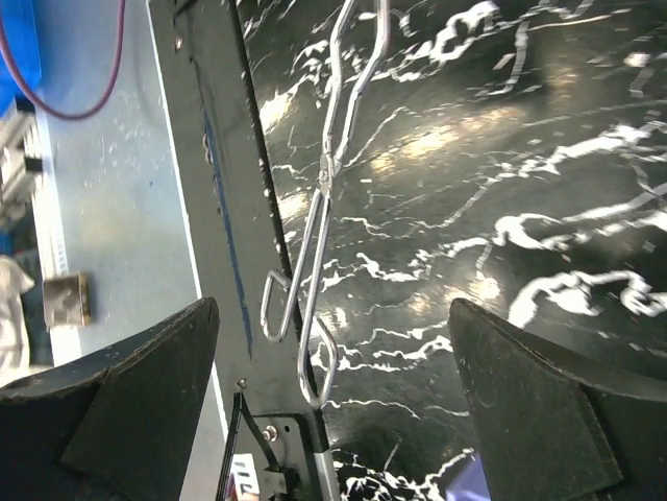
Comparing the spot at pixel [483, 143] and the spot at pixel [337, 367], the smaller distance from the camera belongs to the spot at pixel [483, 143].
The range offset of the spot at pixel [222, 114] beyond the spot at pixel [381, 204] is 9.8 cm.
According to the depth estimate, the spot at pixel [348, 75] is 30.3 cm from the camera.
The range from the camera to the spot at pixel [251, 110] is 36.7 cm.
